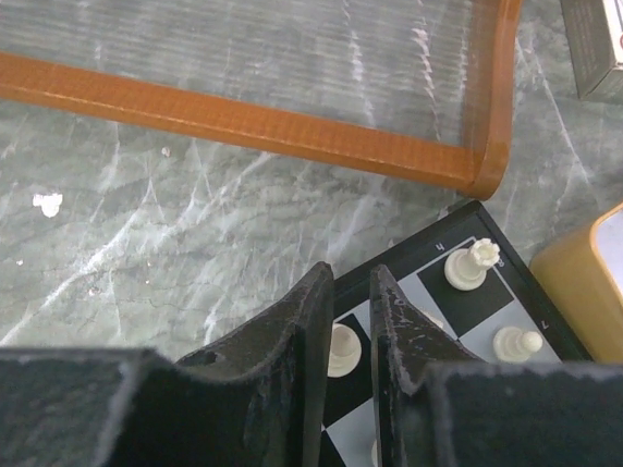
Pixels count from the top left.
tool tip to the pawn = 4.6 cm
